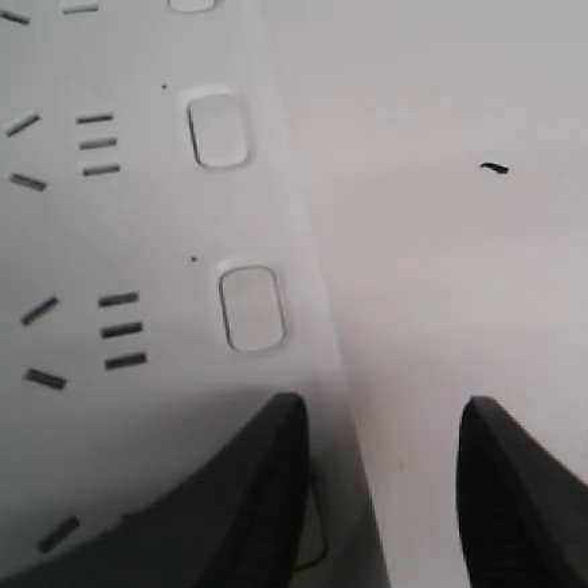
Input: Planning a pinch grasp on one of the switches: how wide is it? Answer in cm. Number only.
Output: 1.2
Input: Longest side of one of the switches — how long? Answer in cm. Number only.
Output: 1.8
